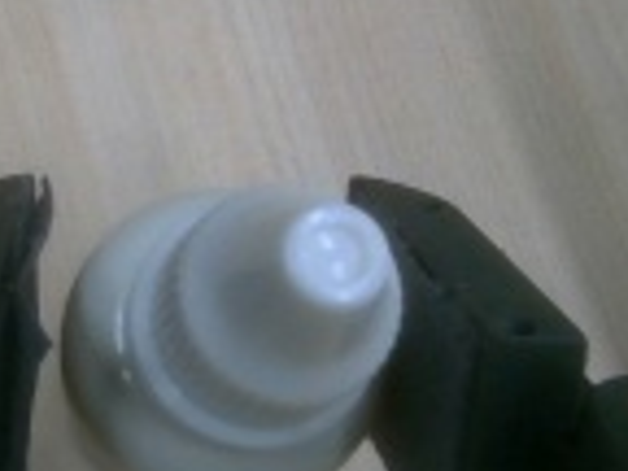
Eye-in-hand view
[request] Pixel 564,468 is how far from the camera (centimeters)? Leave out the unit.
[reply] 7.8
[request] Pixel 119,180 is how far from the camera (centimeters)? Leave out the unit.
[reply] 14.1
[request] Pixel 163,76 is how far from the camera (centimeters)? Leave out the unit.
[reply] 14.8
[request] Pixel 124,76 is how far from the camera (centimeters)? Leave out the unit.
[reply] 14.6
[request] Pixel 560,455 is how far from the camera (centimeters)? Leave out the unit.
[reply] 7.8
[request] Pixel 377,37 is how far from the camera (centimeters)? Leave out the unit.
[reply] 15.9
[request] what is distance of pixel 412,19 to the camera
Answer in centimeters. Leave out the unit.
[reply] 16.2
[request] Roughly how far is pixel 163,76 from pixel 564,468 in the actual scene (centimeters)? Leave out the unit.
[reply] 9.2
